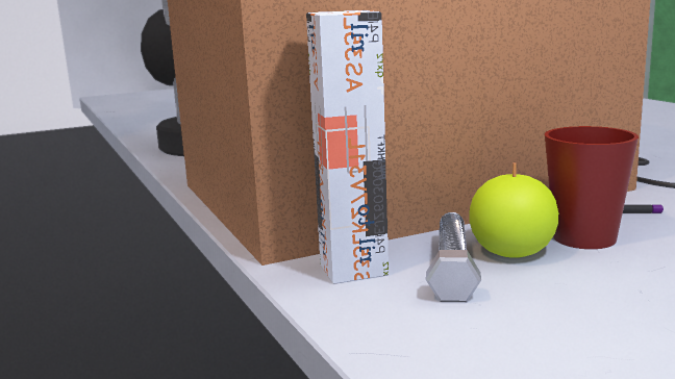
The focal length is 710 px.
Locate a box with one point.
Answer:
(349, 143)

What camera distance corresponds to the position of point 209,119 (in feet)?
2.040

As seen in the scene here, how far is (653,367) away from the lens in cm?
36.9

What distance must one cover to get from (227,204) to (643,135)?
1.908 feet

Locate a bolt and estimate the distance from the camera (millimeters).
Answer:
(452, 263), 449 millimeters

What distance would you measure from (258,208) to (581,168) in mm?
239

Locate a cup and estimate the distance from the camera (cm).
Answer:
(589, 182), 51.4 cm

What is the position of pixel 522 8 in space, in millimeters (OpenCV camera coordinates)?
(152, -149, 575)

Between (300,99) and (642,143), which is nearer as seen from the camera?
(300,99)

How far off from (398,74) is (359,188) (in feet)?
0.368

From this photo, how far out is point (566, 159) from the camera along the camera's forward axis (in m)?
0.518

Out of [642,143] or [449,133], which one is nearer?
[449,133]

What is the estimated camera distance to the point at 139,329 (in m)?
1.905

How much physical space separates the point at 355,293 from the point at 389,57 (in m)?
0.182

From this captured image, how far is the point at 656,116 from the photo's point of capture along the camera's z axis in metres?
1.031

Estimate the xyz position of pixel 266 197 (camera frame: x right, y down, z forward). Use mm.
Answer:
(-52, 6, 525)

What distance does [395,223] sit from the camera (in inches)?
22.64

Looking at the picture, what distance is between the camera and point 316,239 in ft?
1.804

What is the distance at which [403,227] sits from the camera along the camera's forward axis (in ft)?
1.901

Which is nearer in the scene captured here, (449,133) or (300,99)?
(300,99)
